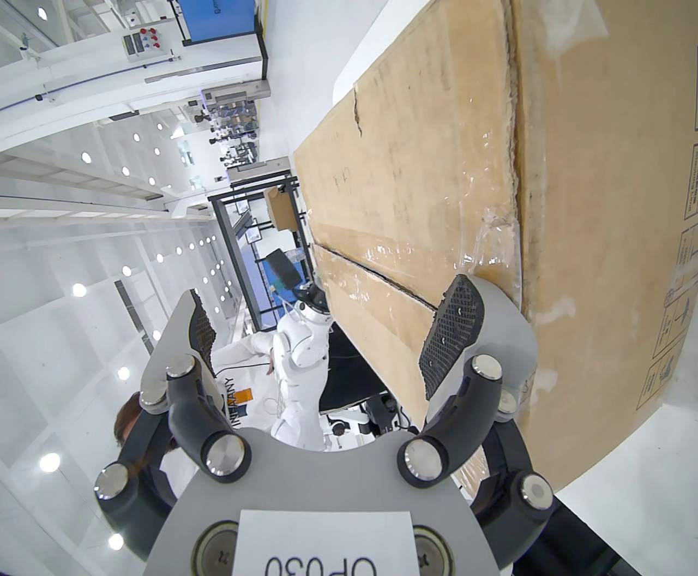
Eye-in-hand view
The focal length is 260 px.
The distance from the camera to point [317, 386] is 0.562 m.
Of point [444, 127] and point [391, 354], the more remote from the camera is point [391, 354].
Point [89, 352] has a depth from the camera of 4.136 m.
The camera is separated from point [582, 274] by 0.084 m.
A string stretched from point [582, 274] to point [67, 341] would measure 5.681 m.
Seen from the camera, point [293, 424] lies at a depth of 0.584 m.
